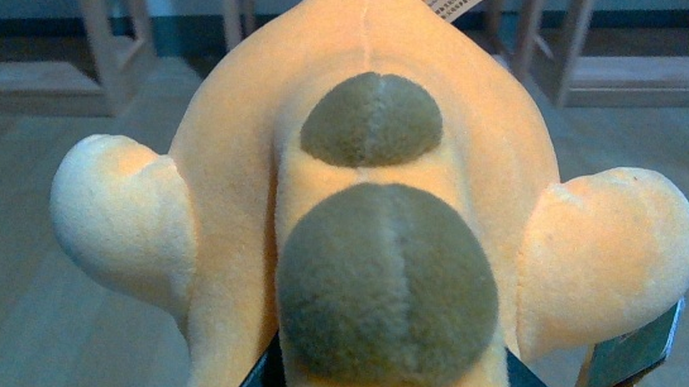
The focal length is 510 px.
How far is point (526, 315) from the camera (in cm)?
11.5
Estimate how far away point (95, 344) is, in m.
0.692
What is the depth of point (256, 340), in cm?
10.3
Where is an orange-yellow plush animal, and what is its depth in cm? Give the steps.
Location: (371, 25)
Edges: (189, 375), (519, 85)
Size in the image = √((519 − 189)² + (375 − 85)²) = 439 px
Physical size ≈ 10.7 cm
Distance from the camera = focal length × physical size ÷ size in the image = 510 × 10.7 ÷ 439 = 12.4 cm
